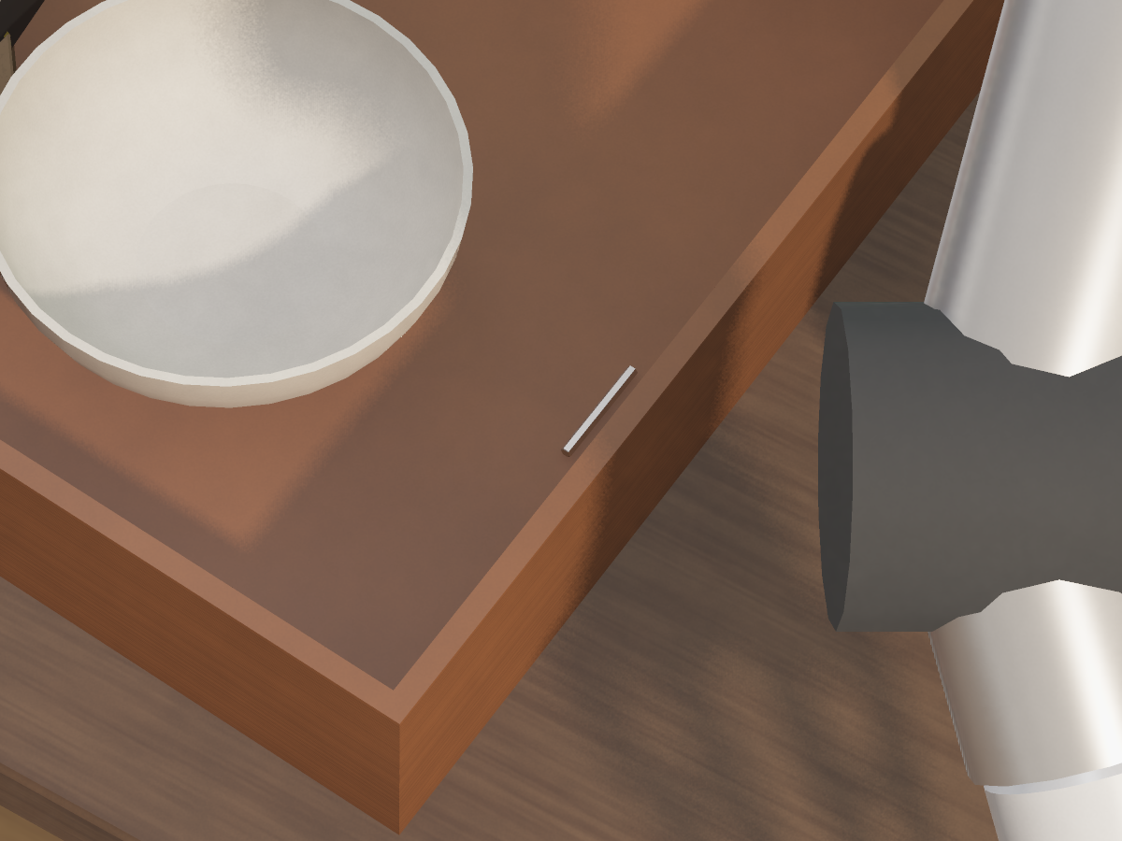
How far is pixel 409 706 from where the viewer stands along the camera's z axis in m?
1.15

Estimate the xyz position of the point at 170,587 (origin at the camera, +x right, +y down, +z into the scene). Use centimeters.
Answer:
(-11.2, 4.8, 117.3)

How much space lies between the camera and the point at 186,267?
1.30 metres

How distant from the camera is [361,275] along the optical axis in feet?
4.26

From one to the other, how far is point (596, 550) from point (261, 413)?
121mm

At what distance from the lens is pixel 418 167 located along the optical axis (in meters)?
1.30

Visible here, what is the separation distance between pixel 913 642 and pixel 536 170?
0.21 meters

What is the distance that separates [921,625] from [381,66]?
0.40 m

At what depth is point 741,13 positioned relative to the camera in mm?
1364

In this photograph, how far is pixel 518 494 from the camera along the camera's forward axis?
126.8cm

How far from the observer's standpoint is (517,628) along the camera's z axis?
120.3 centimetres

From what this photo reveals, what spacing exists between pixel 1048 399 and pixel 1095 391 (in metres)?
0.01

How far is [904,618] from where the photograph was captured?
95.3 centimetres

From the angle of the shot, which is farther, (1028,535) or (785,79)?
(785,79)

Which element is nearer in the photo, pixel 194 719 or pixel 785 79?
pixel 194 719

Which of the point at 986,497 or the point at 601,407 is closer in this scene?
the point at 986,497

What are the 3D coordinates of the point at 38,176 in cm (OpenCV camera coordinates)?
(-16.6, -7.8, 129.1)

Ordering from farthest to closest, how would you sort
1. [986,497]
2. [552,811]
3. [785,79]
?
[785,79] > [552,811] > [986,497]

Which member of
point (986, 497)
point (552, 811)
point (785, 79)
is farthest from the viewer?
point (785, 79)

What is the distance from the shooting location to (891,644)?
1.25 metres

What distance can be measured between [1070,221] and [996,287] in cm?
2.3

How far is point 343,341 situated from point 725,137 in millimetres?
152

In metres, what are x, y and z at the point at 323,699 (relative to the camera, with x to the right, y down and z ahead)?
(-0.068, 0.080, 1.167)
